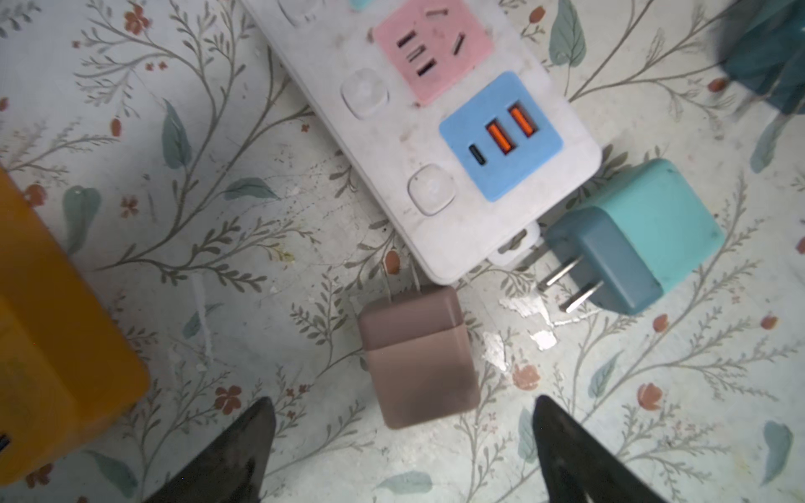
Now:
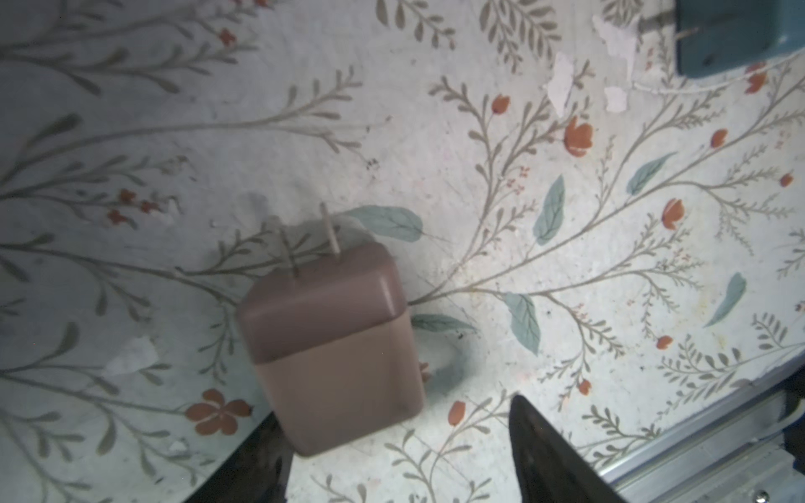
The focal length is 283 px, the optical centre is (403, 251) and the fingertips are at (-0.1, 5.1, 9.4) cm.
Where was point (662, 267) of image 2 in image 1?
[666, 444]
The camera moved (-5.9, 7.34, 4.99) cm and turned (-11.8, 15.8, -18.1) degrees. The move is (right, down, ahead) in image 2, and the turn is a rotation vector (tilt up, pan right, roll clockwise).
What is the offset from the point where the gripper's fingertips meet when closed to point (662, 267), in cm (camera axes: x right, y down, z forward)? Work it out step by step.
Match in image 1: (666, 444)
Lens distortion: small
With the camera's turn undone = (666, 444) rotated by (11.8, -15.8, 18.1) degrees = (486, 390)
Shift in x = 486 - 662 = -176 px
Pixels from centre = 486 - 403 = 83 px
Depth = (focal length * move right - pixels from centre * move ahead) / shift = (283 * (-5.9) - 83 * 4.99) / (-176) = (-1669.7 - 414.17) / (-176) = -2083.87 / (-176) = 11.8 cm
Right of the camera = (x - centre x) * depth / focal length = (662 - 403) * 11.8 / 283 = 10.8 cm
Down from the camera = (y - centre y) * depth / focal length = (267 - 251) * 11.8 / 283 = 0.7 cm
Offset = (right, down, depth) - fingertips = (10.8, 0.7, 11.8) - (-0.1, 5.1, 9.4) = (10.9, -4.4, 2.4) cm
Is that point where the fingertips would close? no
